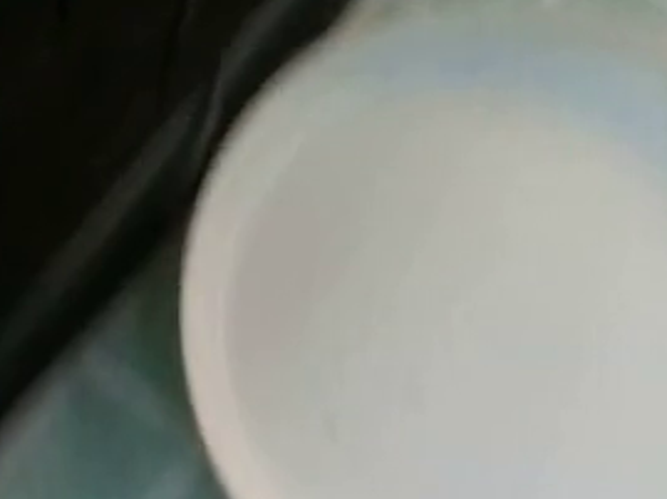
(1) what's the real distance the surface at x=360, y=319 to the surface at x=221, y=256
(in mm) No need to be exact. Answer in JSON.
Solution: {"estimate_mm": 42}
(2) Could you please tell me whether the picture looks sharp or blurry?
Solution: Blurry
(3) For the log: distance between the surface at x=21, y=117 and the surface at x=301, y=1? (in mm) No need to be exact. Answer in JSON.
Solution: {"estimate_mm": 84}
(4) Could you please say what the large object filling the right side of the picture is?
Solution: A round white plate or bowl
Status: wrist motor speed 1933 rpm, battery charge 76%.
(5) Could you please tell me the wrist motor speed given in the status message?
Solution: 1933 rpm
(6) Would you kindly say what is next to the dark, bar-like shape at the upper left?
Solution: A round white dish is next to it.
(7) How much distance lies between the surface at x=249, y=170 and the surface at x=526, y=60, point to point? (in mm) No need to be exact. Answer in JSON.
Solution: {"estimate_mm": 91}
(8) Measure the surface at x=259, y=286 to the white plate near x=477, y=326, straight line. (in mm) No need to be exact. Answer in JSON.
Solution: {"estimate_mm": 62}
